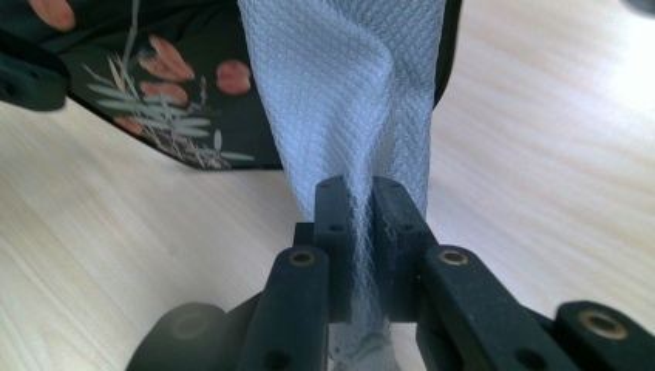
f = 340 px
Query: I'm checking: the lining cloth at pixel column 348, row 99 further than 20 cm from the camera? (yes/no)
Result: No
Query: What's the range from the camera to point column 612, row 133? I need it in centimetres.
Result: ~21.7 cm
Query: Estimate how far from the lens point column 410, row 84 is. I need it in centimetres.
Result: ~10.7 cm
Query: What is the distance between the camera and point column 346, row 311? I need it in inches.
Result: ~3.2 in
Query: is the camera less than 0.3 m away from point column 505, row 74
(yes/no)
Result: Yes
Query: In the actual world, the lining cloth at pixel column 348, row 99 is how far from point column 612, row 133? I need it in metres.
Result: ~0.215 m
